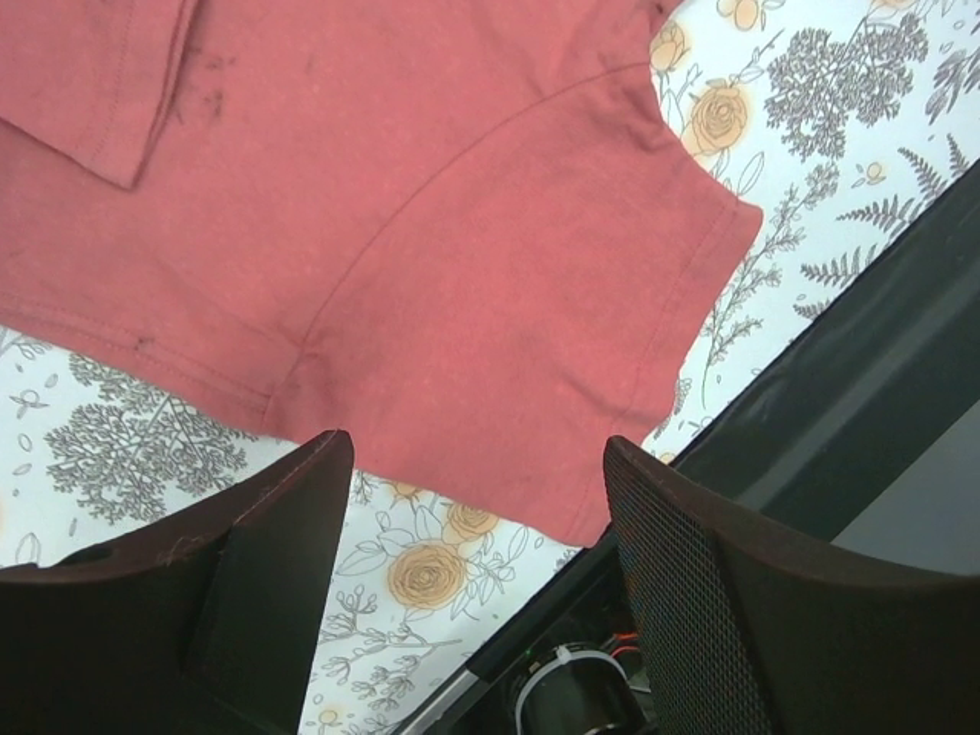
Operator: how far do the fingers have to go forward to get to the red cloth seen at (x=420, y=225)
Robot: Approx. 0.124 m.
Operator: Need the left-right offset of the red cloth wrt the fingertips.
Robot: Left 0.023 m.
